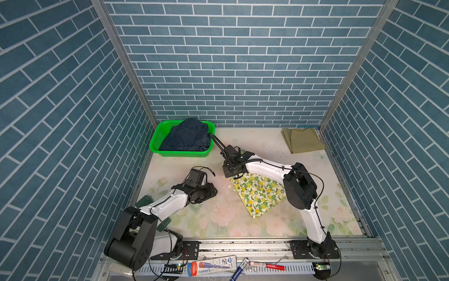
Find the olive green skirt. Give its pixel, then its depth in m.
(305, 139), 1.154 m
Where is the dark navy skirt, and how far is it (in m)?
(192, 134), 1.109 m
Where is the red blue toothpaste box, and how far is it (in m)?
(225, 263), 0.708 m
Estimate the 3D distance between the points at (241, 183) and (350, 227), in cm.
55.9
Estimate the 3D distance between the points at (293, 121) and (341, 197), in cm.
57.7
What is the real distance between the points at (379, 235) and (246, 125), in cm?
93.6
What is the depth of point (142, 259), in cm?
43.4
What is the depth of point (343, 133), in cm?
104.5
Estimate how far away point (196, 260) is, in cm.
72.2
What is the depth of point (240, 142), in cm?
116.3
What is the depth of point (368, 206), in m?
0.84
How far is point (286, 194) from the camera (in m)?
0.57
